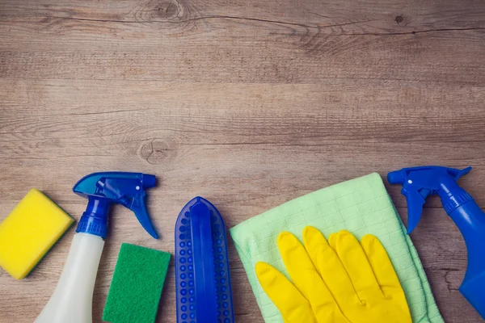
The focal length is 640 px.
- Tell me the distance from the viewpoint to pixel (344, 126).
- As far as I can tell, pixel (344, 126) is 81.8 cm from the camera.
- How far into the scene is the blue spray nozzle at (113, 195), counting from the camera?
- The distance from the camera to the blue spray nozzle at (113, 195) is 76.4 cm.
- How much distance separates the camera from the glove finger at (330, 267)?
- In camera coordinates, the glove finger at (330, 267) has a depth of 74.6 cm.
